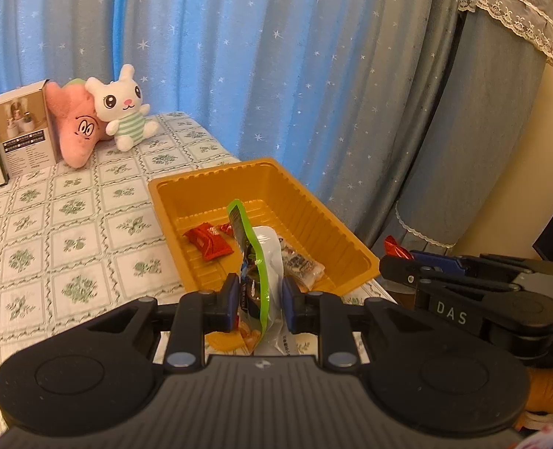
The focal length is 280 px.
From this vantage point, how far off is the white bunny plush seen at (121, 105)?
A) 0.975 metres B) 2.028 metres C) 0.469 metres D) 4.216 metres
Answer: C) 0.469 metres
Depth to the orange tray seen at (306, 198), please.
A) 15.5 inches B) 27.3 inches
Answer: A) 15.5 inches
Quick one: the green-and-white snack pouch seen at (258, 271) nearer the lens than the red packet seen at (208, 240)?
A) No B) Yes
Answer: B) Yes
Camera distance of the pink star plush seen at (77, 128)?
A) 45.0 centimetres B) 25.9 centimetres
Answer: A) 45.0 centimetres
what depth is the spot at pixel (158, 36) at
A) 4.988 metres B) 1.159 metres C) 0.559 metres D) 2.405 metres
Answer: C) 0.559 metres
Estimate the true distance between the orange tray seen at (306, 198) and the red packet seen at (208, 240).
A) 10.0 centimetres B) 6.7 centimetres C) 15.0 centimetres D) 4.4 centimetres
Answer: C) 15.0 centimetres
